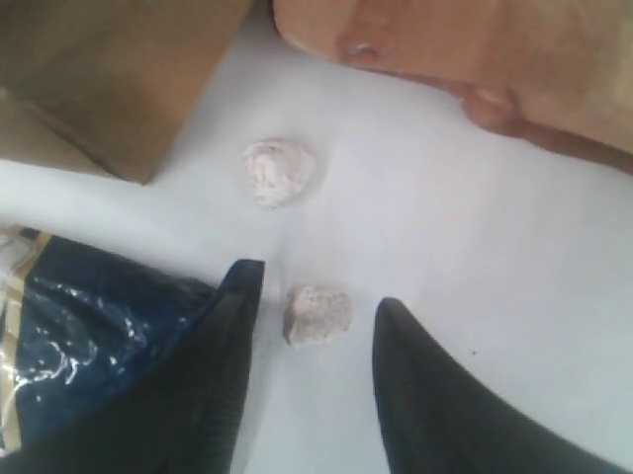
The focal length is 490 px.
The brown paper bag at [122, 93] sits 11.2cm from the camera.
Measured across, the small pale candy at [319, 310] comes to 1.9cm.
